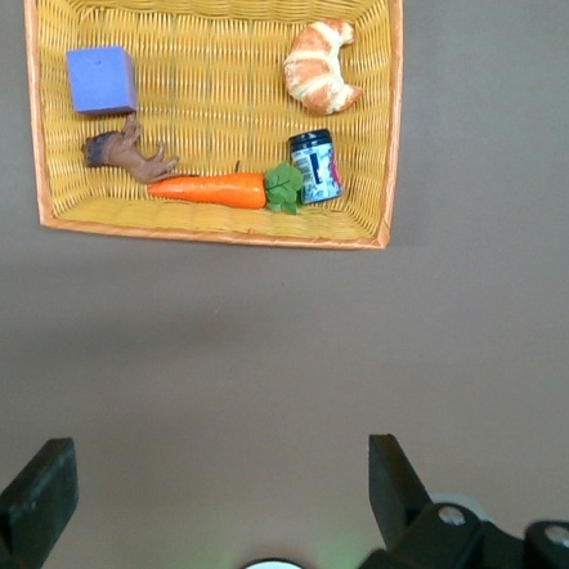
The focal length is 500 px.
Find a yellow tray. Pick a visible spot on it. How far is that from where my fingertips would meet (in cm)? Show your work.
Where the fingertips would meet: at (224, 443), depth ≈ 16.4 cm
Yellow tray: at (207, 28), depth ≈ 57.5 cm
Forward = object depth − fingertip depth = 57.5 − 16.4 = 41.1 cm
Right of the fingertips ≈ -4.7 cm
Down from the fingertips ≈ -33.0 cm
Distance = √(forward² + right² + down²) = √(41.1² + (-4.7)² + (-33.0)²) = 52.9 cm
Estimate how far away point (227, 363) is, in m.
0.645
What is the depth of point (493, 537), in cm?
10.3
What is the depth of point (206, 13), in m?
0.566
